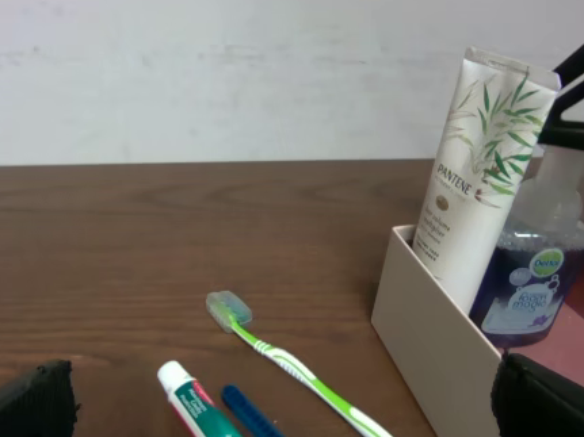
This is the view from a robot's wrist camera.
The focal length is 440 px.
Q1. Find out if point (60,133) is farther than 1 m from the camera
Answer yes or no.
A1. no

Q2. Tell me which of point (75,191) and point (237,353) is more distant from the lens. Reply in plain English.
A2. Between point (75,191) and point (237,353), the one lying at greater depth is point (75,191).

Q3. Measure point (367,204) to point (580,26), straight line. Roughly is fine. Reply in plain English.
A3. The 3D distance between point (367,204) and point (580,26) comes to 0.41 m.

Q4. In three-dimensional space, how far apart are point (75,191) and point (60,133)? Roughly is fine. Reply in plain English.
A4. Measured in 3D, the distance from point (75,191) to point (60,133) is 0.10 m.

